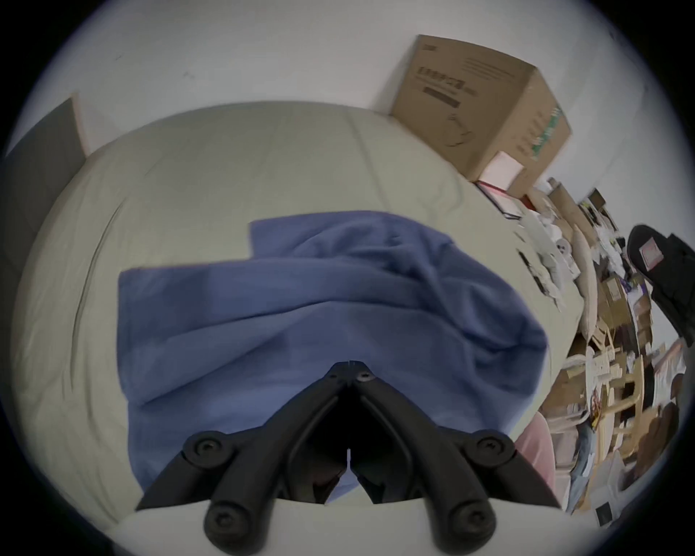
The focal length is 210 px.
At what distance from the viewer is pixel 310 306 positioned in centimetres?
20.1

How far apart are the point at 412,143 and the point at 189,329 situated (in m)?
0.779

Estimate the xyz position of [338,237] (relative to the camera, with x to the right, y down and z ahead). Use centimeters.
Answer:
(-1.2, -5.1, 25.1)

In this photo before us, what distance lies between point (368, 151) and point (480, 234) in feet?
1.080

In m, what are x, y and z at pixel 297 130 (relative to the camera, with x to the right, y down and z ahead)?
(-0.134, -0.393, 0.441)

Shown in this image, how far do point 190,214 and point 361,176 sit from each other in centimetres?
30.6

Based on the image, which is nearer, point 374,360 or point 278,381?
point 278,381

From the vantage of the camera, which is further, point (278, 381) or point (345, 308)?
point (345, 308)

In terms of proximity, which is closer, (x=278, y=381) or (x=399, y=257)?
(x=278, y=381)

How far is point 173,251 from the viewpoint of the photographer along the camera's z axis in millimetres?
196

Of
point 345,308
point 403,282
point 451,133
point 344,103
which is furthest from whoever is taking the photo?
point 344,103

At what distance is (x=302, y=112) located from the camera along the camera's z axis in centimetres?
54.9

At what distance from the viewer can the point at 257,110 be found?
50.4 centimetres

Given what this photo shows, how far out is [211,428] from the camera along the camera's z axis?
0.119 meters

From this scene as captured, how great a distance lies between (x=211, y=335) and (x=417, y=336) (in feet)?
0.685

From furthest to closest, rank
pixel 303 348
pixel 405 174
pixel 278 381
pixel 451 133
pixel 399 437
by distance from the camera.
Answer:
pixel 451 133
pixel 405 174
pixel 303 348
pixel 278 381
pixel 399 437

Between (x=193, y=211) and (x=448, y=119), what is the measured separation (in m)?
0.834

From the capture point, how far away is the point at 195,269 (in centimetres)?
18.3

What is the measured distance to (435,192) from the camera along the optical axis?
421 mm

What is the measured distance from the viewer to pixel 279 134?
0.408 meters

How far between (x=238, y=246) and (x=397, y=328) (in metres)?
0.207

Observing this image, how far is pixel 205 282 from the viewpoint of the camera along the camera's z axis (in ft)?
0.591

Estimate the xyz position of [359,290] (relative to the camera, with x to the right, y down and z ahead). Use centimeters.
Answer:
(1.2, 1.3, 22.1)
